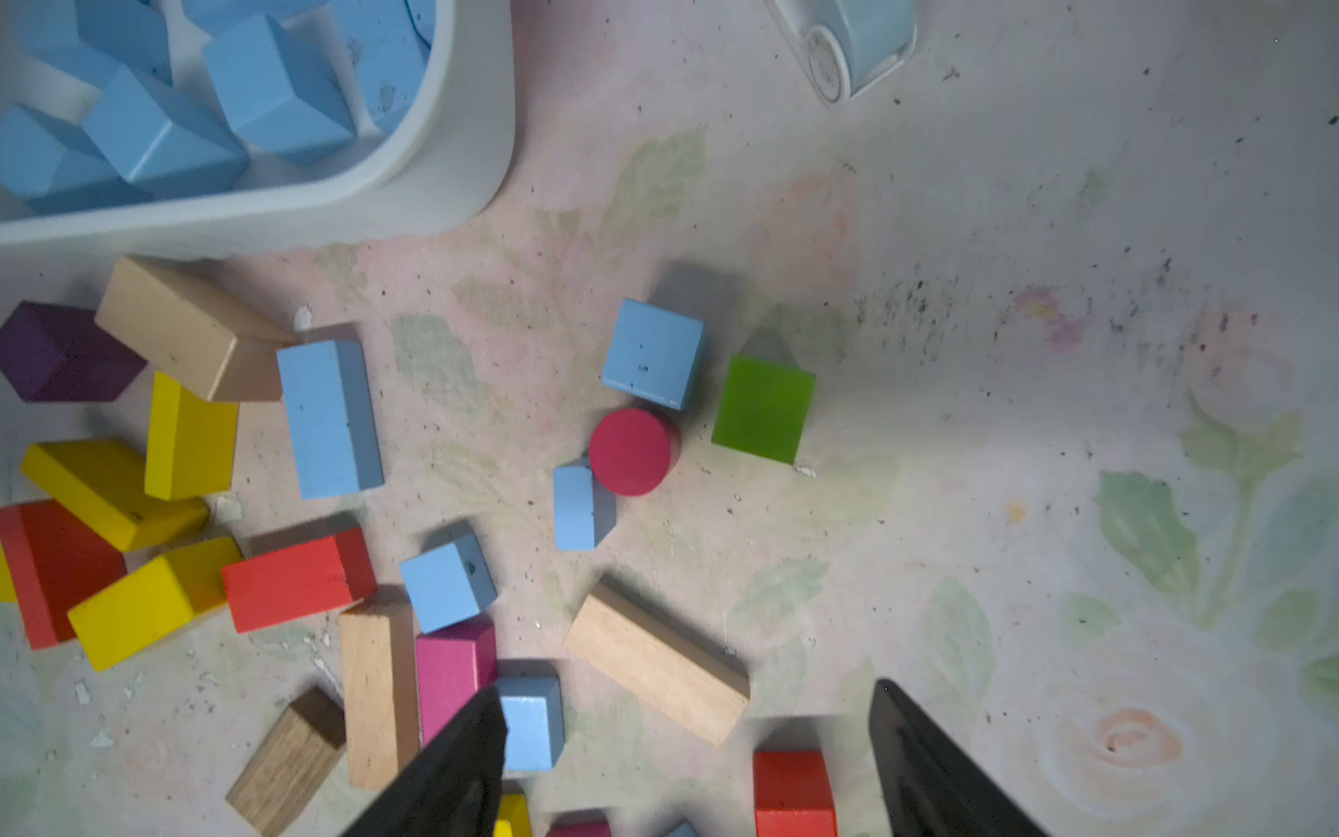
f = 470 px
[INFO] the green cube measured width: 3 centimeters.
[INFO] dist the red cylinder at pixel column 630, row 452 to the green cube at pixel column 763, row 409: 5 centimeters.
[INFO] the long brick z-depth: 20 centimeters.
